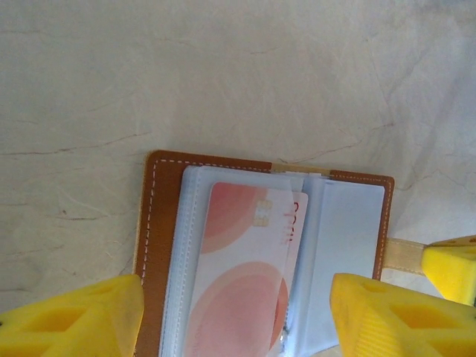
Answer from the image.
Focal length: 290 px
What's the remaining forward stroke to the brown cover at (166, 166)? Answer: 0.030m.
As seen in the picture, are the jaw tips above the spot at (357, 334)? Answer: Yes.
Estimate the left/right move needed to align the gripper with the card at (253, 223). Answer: 0.008m right.
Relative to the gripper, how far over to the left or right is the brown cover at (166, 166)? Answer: 0.025m left.
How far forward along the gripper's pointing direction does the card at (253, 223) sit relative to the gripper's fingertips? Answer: 0.034m.
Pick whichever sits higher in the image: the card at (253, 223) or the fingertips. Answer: The card at (253, 223).
